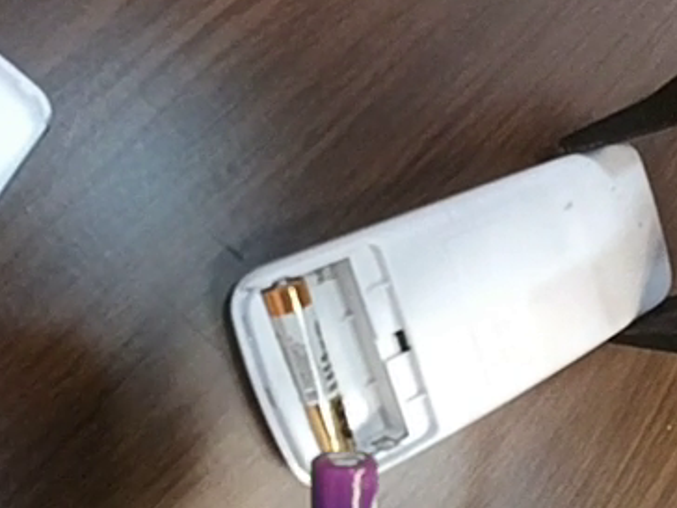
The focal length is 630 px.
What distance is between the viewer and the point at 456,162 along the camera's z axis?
0.171 meters

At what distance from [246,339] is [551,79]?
128mm

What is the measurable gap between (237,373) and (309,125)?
63 mm

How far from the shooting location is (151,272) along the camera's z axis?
0.445 ft

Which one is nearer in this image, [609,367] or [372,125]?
[372,125]

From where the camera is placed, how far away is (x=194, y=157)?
14.1 cm

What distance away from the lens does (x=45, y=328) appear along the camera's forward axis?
0.412 ft

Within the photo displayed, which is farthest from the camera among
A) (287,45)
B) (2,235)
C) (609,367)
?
(609,367)

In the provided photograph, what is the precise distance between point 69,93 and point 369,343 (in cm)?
8.8

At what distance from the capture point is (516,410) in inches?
6.86

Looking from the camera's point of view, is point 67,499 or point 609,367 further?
point 609,367

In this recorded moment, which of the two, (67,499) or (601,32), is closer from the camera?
(67,499)

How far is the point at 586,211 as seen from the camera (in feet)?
0.540

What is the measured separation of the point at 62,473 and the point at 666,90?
0.173 meters

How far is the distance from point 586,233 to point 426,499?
0.085m

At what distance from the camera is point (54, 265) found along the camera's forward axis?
12.7cm

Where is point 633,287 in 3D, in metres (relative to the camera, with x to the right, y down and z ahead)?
(0.087, 0.010, 0.171)

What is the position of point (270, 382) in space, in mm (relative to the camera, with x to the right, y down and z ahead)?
(-15, 28, 133)

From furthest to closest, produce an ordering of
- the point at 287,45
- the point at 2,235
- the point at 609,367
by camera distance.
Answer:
the point at 609,367 → the point at 287,45 → the point at 2,235

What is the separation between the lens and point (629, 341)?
17.2 cm

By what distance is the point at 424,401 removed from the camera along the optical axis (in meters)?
0.142

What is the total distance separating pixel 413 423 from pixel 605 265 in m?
0.073

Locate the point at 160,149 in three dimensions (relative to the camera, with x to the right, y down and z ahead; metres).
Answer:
(-0.041, -0.024, 0.138)
